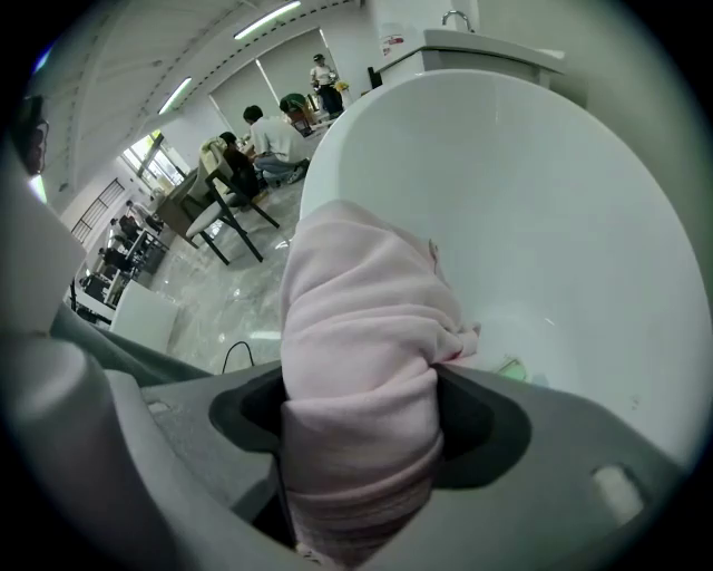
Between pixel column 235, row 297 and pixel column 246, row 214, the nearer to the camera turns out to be pixel column 235, row 297.
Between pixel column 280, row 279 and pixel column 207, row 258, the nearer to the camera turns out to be pixel column 280, row 279.
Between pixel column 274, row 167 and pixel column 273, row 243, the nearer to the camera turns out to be pixel column 273, row 243.
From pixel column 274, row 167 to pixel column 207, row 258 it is 1.36m.
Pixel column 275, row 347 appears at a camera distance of 0.87m.
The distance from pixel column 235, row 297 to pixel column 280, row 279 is 0.46m.
